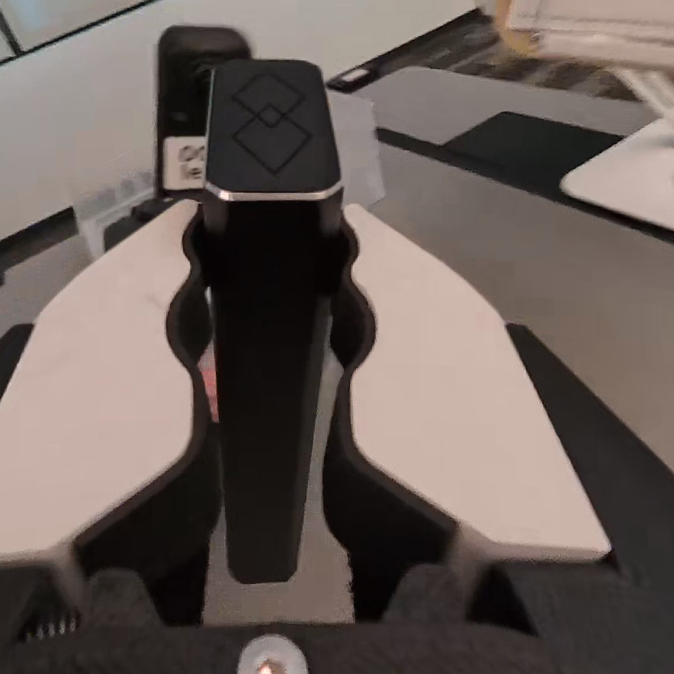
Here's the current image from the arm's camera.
closer to viewer point (80, 181) vs point (373, 459): point (373, 459)
estimated depth of point (656, 53) (inches): 14.7
point (450, 568) depth (from camera) (inches): 2.7
depth to point (46, 6) (inches): 95.3
point (489, 327) vs point (50, 140) farther: point (50, 140)
